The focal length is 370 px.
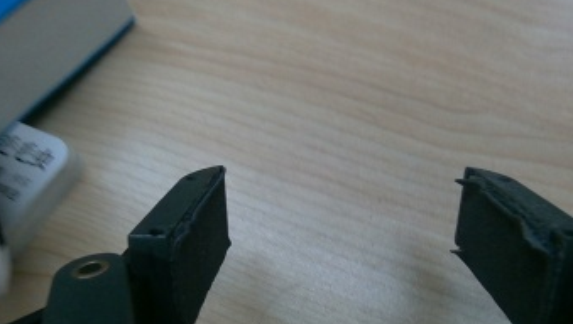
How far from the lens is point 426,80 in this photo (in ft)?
0.50

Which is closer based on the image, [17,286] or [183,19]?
[17,286]

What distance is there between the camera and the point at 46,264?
0.13m

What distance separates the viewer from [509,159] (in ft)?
0.43

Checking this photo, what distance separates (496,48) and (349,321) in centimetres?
13.4

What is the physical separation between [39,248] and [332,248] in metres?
0.10

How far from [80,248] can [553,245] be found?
13.7cm

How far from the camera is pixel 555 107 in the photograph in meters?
0.14

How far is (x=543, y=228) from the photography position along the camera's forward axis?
6.3 cm

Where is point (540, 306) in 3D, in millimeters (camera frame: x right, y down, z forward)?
(46, 26, 63)

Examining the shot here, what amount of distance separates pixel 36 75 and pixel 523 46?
0.666ft

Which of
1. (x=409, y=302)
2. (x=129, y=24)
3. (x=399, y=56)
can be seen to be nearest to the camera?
(x=409, y=302)

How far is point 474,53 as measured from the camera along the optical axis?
0.16 metres

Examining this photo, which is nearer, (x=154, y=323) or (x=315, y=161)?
(x=154, y=323)

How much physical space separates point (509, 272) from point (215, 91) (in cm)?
12.8

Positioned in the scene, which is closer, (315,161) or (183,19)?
(315,161)

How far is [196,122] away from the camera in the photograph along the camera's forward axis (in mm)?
153

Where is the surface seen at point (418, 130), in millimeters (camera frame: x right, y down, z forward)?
(52, -12, 141)

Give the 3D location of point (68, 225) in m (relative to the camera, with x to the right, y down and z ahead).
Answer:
(-0.077, 0.023, 0.135)

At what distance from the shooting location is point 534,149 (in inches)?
5.23

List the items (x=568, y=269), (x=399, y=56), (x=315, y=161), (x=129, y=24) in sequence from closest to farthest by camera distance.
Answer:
(x=568, y=269), (x=315, y=161), (x=399, y=56), (x=129, y=24)

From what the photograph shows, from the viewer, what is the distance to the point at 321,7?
0.595 feet

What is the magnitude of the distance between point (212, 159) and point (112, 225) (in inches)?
1.64
